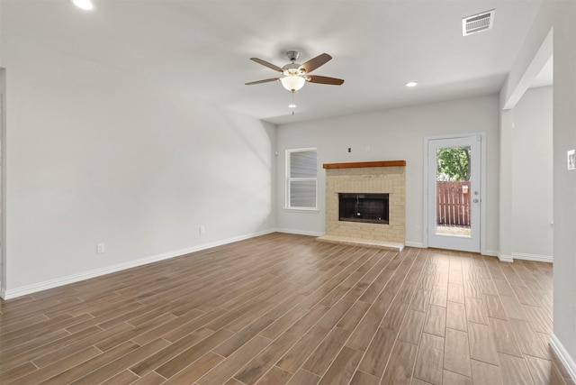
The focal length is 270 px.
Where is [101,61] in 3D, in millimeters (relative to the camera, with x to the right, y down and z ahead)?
(-2349, -1642, 3336)

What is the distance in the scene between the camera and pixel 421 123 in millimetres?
5059

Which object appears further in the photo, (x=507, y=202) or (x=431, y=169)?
(x=431, y=169)

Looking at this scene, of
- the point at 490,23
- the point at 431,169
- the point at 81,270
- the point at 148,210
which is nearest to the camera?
the point at 490,23

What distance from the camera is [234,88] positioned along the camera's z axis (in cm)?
425

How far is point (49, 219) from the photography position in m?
3.03

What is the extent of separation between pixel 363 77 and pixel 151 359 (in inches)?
156

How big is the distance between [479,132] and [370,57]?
275 cm

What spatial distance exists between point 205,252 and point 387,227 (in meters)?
3.52

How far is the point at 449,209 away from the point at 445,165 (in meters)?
0.81

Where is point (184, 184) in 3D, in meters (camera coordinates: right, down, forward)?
(-1.79, -0.14, 4.61)

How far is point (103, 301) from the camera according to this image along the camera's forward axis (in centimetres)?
272

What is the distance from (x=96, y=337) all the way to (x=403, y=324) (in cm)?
247

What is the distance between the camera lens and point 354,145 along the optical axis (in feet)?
19.1

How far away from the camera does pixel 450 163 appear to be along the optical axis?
15.8ft

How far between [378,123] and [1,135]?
566 cm

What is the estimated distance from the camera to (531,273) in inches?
139

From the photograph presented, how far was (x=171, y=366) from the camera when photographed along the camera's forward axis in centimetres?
172

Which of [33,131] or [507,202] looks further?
[507,202]

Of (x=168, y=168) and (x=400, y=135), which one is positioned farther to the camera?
(x=400, y=135)

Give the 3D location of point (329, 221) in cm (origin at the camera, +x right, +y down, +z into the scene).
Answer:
(94, 65, 597)

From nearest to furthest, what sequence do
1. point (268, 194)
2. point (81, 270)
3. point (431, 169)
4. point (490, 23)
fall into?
point (490, 23) < point (81, 270) < point (431, 169) < point (268, 194)

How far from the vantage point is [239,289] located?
300 centimetres
